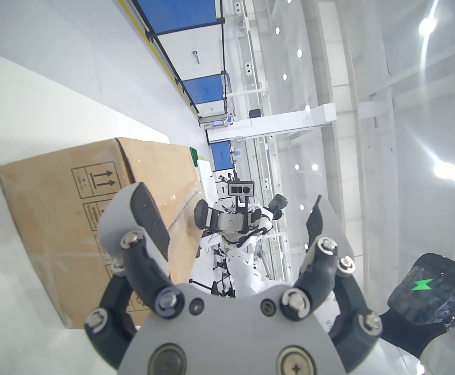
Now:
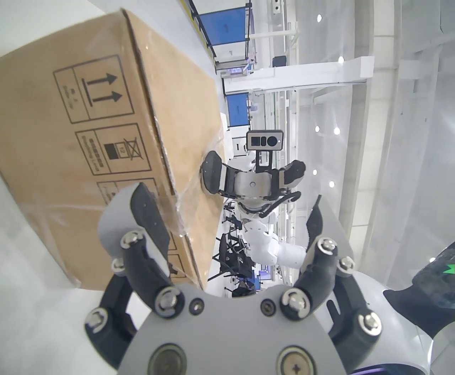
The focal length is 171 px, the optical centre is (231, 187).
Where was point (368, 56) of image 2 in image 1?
[330, 103]
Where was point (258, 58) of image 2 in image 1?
[236, 112]
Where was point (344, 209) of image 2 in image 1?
hidden
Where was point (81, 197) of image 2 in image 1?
[81, 247]
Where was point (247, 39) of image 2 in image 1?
[225, 98]
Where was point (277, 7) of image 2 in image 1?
[249, 71]
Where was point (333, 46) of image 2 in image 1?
[299, 97]
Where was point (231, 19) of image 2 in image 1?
[210, 83]
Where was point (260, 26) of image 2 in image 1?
[235, 86]
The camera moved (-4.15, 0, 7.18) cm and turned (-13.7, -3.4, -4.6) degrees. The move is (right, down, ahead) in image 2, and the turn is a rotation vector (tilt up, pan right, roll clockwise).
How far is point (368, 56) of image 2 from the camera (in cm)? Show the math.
In image 1: (330, 103)
Lens distortion: too large to triangulate
Depth by eye ≈ 352.5 cm
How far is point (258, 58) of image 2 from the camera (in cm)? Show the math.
In image 1: (236, 112)
Lens distortion: too large to triangulate
Depth by eye ≈ 524.9 cm
